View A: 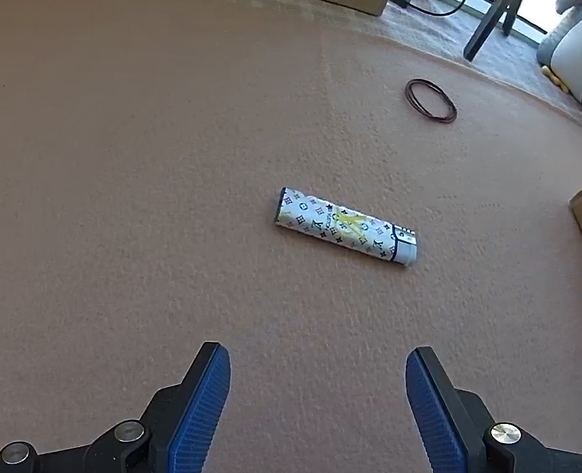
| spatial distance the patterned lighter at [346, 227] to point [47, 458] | 17.8 centimetres |
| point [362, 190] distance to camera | 24.8 centimetres |
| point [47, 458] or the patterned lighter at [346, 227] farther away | the patterned lighter at [346, 227] |
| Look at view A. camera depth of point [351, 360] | 19.1 centimetres |
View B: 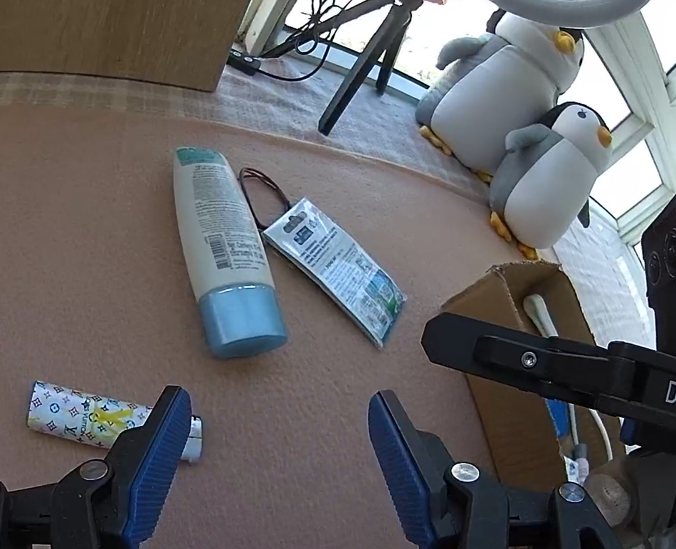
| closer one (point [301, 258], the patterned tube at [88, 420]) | the patterned tube at [88, 420] |
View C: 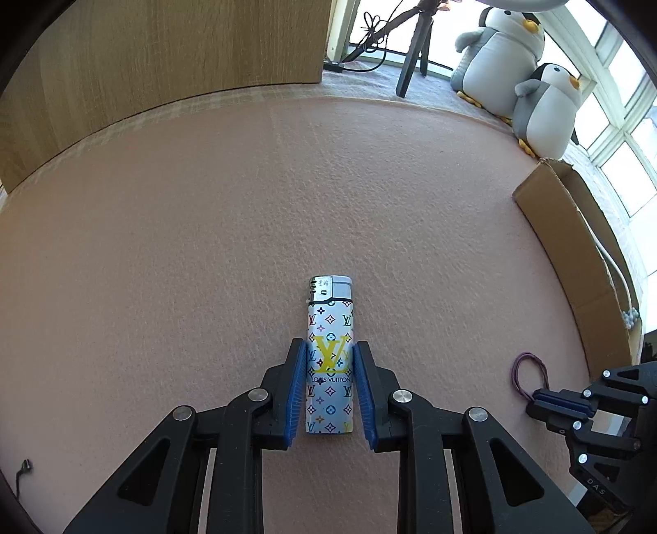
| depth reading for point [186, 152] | 17.2 centimetres |
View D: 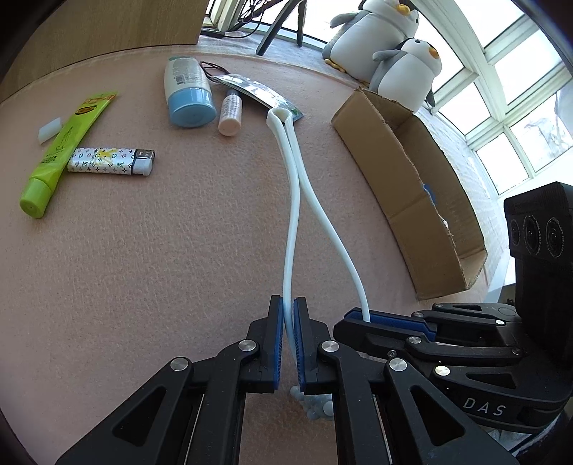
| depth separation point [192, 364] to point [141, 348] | 3.6 centimetres |
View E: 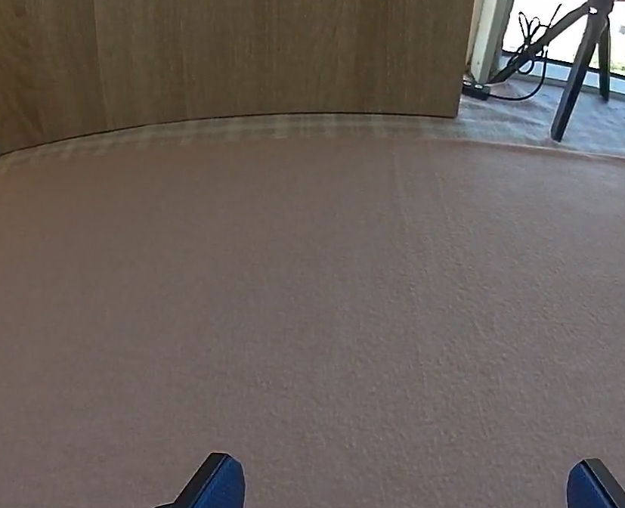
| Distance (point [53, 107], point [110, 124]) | 7.9 centimetres |
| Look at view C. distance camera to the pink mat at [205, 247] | 14.1 centimetres |
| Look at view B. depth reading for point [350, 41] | 47.3 centimetres |
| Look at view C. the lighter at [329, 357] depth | 11.3 centimetres |
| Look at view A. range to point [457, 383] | 20.0 centimetres |
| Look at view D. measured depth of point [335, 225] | 19.6 centimetres |
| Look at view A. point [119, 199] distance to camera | 19.7 centimetres |
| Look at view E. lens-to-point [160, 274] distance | 32.4 centimetres |
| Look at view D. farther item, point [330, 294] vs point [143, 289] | point [330, 294] |
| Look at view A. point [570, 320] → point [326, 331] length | 20.1 centimetres |
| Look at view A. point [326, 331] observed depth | 19.5 centimetres |
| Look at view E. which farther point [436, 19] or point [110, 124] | point [110, 124] |
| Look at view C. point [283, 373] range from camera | 8.6 centimetres |
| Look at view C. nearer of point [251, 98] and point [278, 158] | point [278, 158] |
